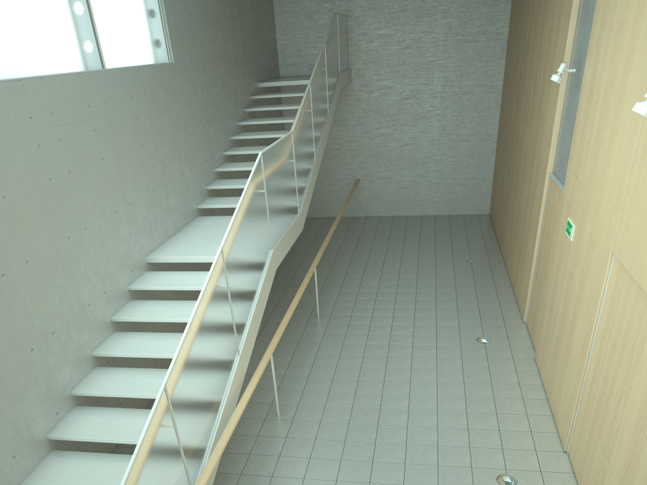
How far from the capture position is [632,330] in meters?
3.93

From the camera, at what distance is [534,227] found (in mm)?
7812

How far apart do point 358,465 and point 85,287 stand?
3199mm

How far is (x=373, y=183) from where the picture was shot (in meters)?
13.8

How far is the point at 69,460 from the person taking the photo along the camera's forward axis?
4460mm

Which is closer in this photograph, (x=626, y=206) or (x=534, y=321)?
(x=626, y=206)

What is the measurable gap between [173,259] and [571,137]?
15.3 ft

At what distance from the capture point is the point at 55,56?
552 cm

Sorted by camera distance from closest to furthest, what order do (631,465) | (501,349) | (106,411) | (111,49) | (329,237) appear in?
1. (631,465)
2. (106,411)
3. (111,49)
4. (501,349)
5. (329,237)

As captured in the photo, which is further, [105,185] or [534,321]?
[534,321]

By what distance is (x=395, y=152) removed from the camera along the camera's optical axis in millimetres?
13495

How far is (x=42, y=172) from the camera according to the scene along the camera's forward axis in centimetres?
506

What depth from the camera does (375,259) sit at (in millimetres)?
11010

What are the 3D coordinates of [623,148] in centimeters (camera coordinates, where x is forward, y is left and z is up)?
(457, -228, 67)

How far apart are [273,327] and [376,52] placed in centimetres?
709

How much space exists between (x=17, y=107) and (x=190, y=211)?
3.39m

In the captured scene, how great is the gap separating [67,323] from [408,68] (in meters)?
9.84

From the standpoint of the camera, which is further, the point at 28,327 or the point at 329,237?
the point at 329,237

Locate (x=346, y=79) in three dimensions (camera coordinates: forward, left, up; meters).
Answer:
(12.38, -0.45, 3.10)

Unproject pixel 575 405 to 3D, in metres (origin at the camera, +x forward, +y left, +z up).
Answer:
(4.96, -2.37, -1.48)

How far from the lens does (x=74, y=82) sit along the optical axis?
5702mm

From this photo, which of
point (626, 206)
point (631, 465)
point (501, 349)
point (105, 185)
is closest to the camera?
point (631, 465)

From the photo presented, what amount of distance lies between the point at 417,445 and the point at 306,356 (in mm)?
2413
